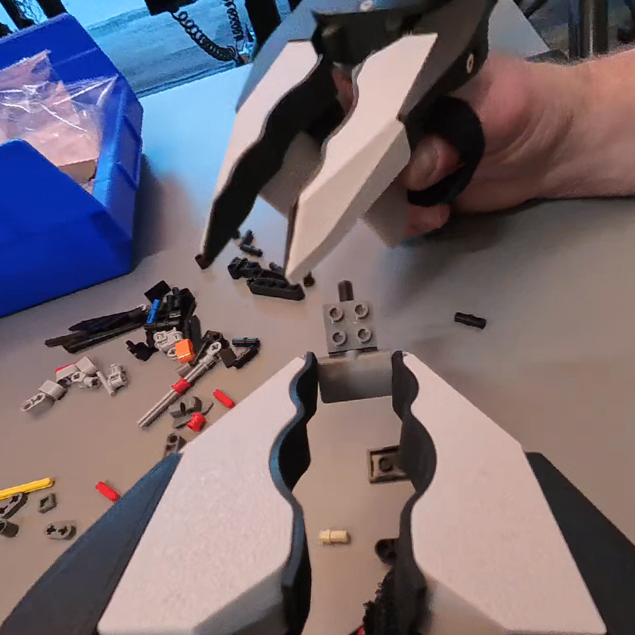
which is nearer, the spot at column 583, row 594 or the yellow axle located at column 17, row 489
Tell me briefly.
the spot at column 583, row 594

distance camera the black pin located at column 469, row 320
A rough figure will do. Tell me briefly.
About 240 mm.

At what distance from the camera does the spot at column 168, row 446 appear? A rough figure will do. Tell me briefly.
About 237 mm.

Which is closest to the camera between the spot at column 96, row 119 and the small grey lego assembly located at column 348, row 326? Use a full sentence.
The nearer one is the small grey lego assembly located at column 348, row 326.

